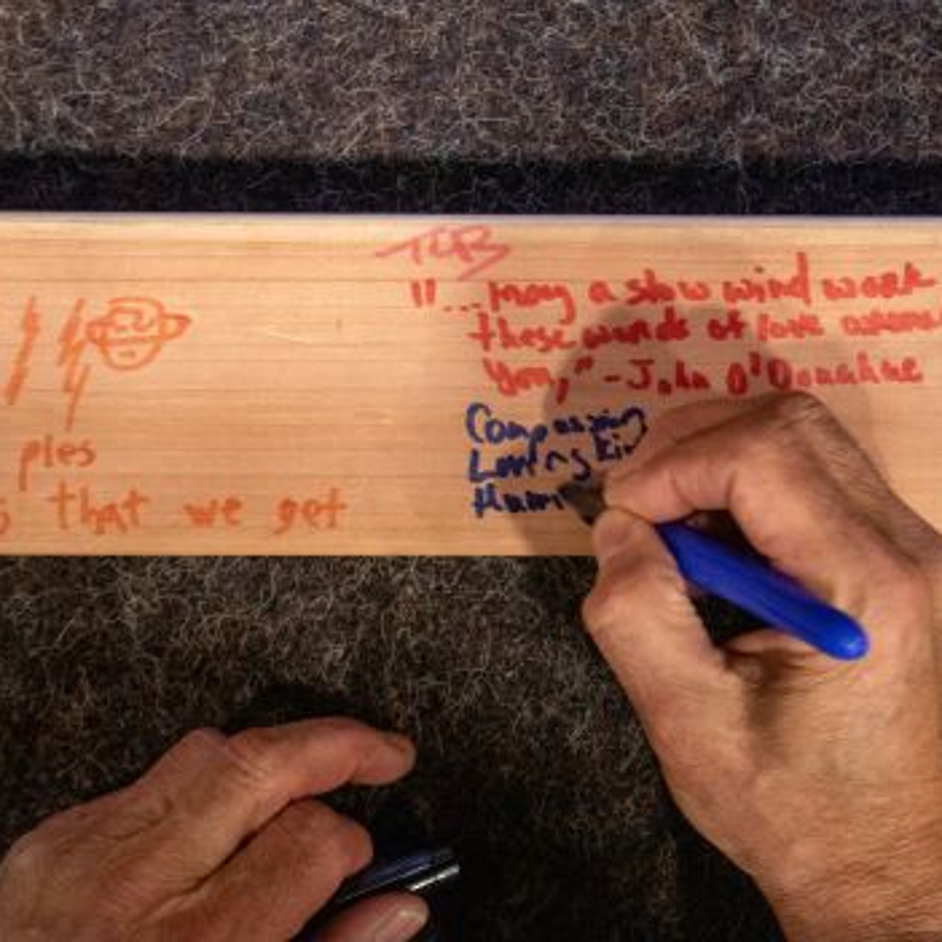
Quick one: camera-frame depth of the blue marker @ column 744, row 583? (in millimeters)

578 mm

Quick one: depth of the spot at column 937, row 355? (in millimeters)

687 mm

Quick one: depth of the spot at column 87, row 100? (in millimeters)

759 mm

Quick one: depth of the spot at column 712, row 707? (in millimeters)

598 mm

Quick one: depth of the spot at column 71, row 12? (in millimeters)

761 mm

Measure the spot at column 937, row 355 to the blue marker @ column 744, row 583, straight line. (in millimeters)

166 mm

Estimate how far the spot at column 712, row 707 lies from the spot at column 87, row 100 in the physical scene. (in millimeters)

412 mm

